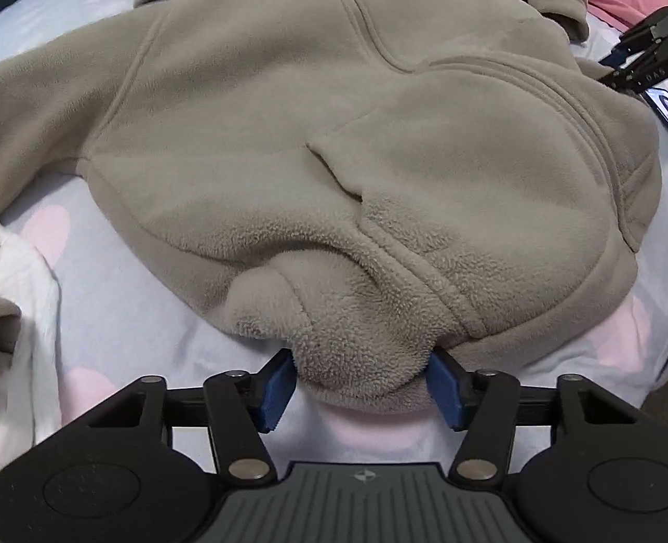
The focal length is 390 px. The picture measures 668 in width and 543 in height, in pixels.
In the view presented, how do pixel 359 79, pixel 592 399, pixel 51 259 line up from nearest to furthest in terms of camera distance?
pixel 592 399
pixel 51 259
pixel 359 79

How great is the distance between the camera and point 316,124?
26.5 cm

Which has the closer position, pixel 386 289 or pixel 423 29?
pixel 386 289

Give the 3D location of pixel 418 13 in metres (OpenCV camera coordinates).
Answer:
(0.088, -0.287, 0.348)

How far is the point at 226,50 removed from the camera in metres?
0.27

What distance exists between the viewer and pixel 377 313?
0.467ft

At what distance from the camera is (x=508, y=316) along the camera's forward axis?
0.486 ft

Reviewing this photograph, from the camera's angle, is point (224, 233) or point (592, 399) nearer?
point (592, 399)

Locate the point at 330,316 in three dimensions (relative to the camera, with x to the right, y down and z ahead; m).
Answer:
(-0.001, 0.016, 0.140)

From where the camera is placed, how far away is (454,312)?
0.14 metres

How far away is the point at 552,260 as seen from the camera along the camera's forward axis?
0.502 feet

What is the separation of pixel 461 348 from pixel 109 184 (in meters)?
0.25

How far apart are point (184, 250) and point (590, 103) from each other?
0.872 ft

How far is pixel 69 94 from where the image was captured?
0.23m

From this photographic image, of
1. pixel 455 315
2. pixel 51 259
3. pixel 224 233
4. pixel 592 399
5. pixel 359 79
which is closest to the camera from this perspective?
pixel 592 399

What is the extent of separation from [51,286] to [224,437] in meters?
0.23

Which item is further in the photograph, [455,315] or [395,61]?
[395,61]

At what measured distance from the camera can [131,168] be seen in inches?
9.49

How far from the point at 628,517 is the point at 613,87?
1.307ft

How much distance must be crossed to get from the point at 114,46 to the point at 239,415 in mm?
311

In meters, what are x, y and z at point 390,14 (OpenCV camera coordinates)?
(0.054, -0.274, 0.340)

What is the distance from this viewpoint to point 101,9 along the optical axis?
49.4cm

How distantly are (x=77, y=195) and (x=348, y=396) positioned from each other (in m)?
0.27
